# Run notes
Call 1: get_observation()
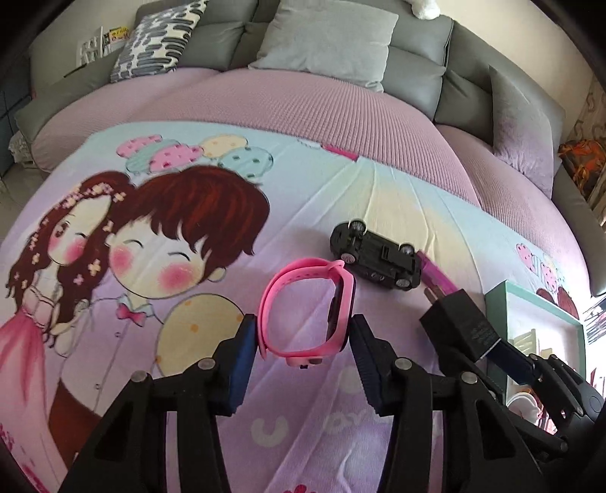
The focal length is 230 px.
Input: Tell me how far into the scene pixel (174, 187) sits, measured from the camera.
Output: Around 189 millimeters
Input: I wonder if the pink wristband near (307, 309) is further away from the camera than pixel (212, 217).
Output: No
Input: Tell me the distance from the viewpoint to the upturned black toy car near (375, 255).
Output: Around 160 millimeters
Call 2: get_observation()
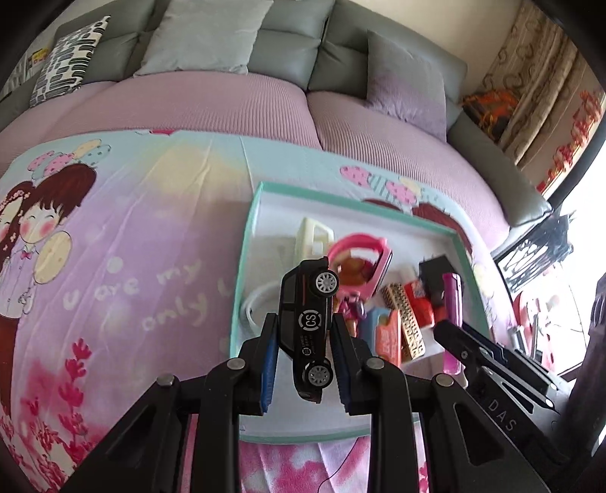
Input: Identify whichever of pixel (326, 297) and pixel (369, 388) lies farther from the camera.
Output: Pixel (326, 297)
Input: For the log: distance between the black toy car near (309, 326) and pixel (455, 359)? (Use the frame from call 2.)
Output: Around 129 millimeters
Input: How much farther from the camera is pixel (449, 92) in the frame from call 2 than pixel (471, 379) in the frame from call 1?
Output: 702 millimeters
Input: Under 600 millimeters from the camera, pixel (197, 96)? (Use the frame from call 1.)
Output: Yes
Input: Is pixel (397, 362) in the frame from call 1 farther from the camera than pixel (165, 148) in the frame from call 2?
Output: No
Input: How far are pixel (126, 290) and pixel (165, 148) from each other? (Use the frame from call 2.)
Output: Around 218 millimeters
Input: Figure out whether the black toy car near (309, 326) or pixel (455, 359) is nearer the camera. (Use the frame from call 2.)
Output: The black toy car near (309, 326)
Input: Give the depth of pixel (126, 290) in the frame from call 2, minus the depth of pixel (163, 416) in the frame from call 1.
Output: 100 millimeters
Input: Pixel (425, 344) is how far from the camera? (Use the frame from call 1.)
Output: Around 151 millimeters
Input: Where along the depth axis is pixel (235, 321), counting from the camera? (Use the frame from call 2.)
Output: Around 155 millimeters
